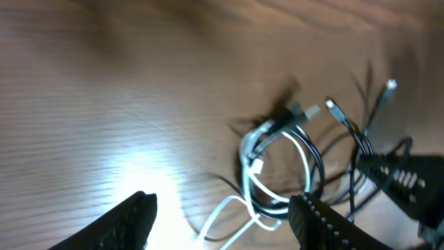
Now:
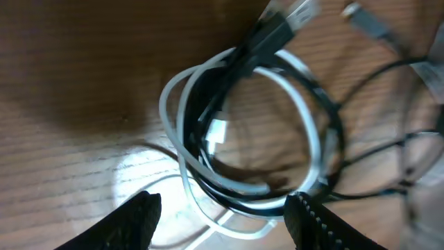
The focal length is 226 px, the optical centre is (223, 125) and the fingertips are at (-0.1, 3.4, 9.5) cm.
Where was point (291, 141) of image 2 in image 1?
[294, 174]
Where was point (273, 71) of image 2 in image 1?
[289, 136]
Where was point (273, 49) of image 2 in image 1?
[294, 124]
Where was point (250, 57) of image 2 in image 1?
[282, 128]
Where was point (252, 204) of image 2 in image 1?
[271, 211]
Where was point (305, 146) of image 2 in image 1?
[302, 176]
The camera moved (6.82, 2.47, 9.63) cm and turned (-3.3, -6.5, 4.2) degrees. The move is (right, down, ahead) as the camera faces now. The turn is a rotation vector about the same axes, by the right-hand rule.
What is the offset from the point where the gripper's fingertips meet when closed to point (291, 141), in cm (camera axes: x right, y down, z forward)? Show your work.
In image 1: (294, 174)
Lens distortion: small
With the camera's turn undone = (294, 174) rotated by (3.3, 6.5, -4.2) degrees = (326, 156)
Disparity in x = 326 - 291 = 35 px
Pixels from centre = 326 - 223 = 103 px
Depth = (focal length × move right - pixels from centre × move ahead) / disparity = (226 × 6.82 - 103 × 9.63) / 35 = (1541.32 - 991.89) / 35 = 549.43 / 35 = 15.7 cm
Right of the camera = (x - centre x) × depth / focal length = (291 - 223) × 15.7 / 226 = 4.7 cm
Down from the camera = (y - centre y) × depth / focal length = (141 - 125) × 15.7 / 226 = 1.1 cm
From the fingertips = (right, down, depth) - fingertips = (4.7, 1.1, 15.7) - (-0.1, 3.4, 9.5) = (4.8, -2.3, 6.2) cm
Between the fingers? no
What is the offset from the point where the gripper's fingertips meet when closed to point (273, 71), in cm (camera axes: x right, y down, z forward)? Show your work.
In image 1: (289, 136)
Lens distortion: small
With the camera's turn undone = (289, 136) rotated by (3.3, 6.5, -4.2) degrees = (318, 117)
Disparity in y = 117 - 71 = 46 px
Pixels from centre = 117 - 125 = -8 px
Depth = (focal length × move down - pixels from centre × move ahead) / disparity = (226 × 2.47 - (-8) × 9.63) / 46 = (558.22 - (-77.04)) / 46 = 635.26 / 46 = 13.8 cm
Right of the camera = (x - centre x) × depth / focal length = (273 - 223) × 13.8 / 226 = 3.1 cm
Down from the camera = (y - centre y) × depth / focal length = (71 - 125) × 13.8 / 226 = -3.3 cm
From the fingertips = (right, down, depth) - fingertips = (3.1, -3.3, 13.8) - (-0.1, 3.4, 9.5) = (3.2, -6.7, 4.3) cm
Between the fingers? no
